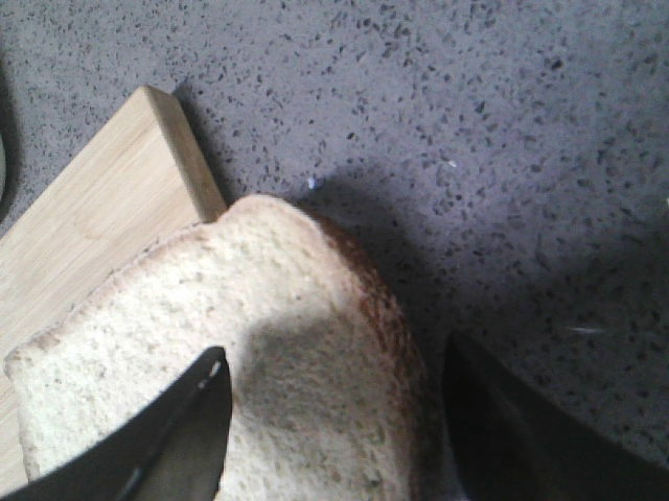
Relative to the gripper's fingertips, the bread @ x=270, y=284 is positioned two centimetres to the left, one centimetre up and two centimetres forward.
